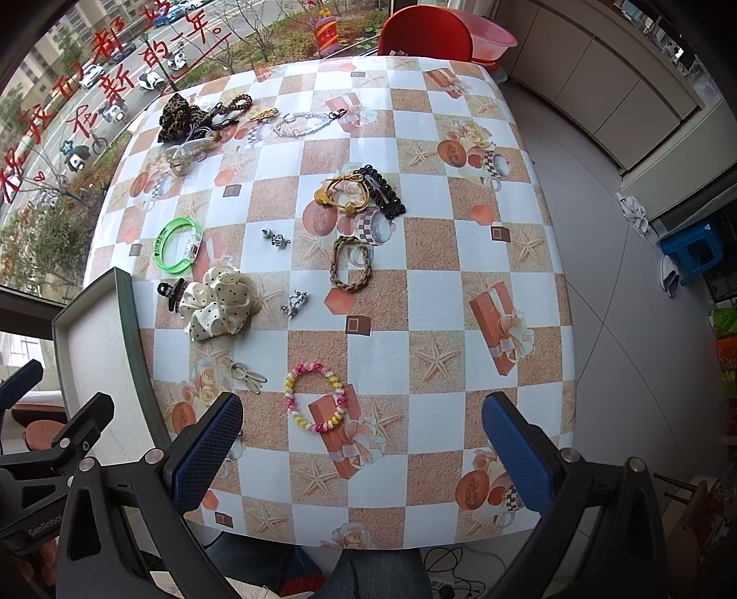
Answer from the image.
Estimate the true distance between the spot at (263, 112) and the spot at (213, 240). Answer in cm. 23.7 centimeters
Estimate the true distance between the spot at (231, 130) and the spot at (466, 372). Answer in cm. 48.8 centimeters
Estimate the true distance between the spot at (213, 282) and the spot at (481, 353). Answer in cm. 30.4 centimeters
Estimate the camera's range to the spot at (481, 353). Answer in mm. 288 millimeters
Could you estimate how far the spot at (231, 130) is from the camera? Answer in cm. 35.0 centimeters
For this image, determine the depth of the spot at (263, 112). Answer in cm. 35.2 centimeters
